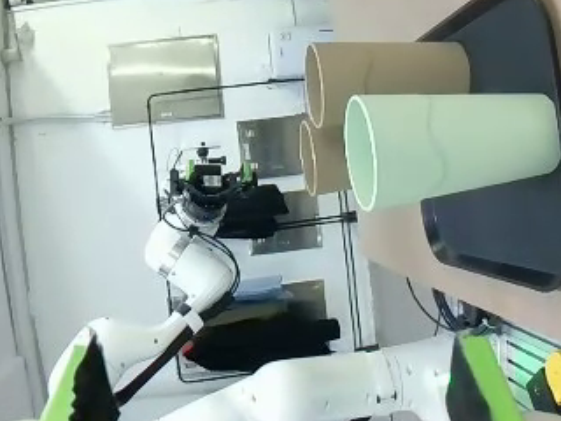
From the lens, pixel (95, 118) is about 13.6 feet away.
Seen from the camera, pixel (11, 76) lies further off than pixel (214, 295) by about 9.5 feet.
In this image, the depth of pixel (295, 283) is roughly 14.1 feet.
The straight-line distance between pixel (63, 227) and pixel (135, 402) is 4.2 feet.
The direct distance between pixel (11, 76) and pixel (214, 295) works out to 11.6 feet.
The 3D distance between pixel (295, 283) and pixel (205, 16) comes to 6.3 feet.
